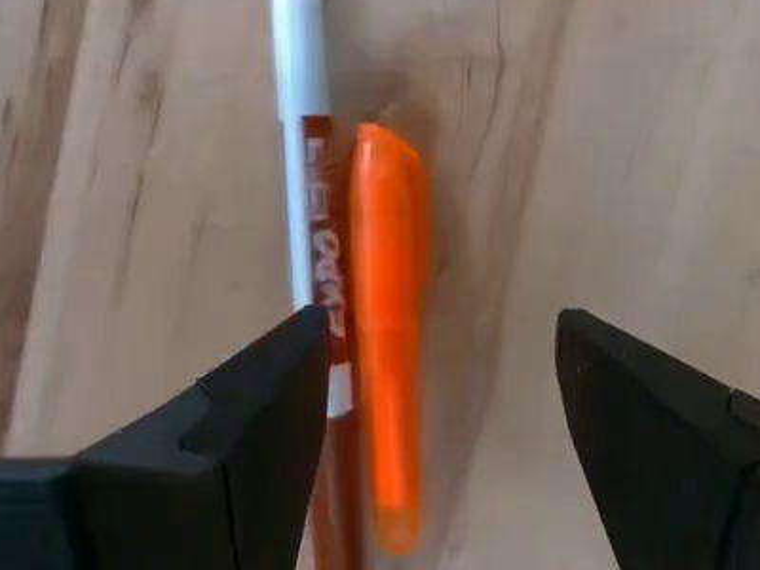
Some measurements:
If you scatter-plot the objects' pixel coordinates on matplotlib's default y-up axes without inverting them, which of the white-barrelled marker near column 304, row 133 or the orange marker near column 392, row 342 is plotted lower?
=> the white-barrelled marker
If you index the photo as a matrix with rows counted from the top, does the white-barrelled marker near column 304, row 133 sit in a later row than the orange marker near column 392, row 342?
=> no
